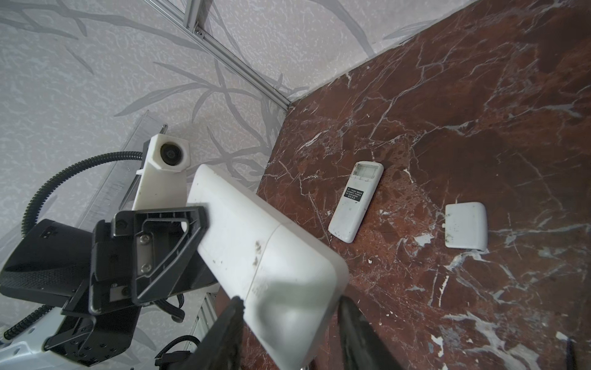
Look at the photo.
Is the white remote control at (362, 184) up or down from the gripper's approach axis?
Down

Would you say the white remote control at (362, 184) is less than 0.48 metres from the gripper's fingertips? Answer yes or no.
Yes

